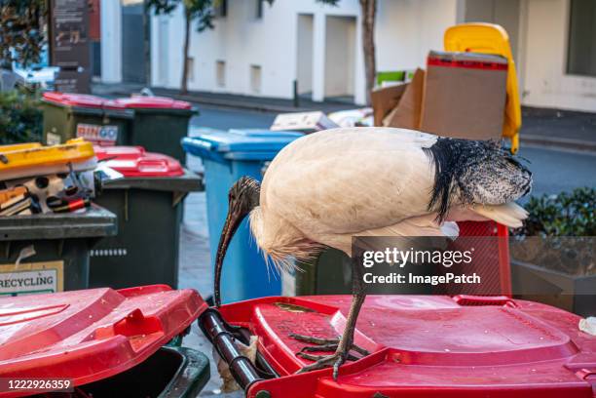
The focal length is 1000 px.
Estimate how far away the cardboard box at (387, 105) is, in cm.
691.4
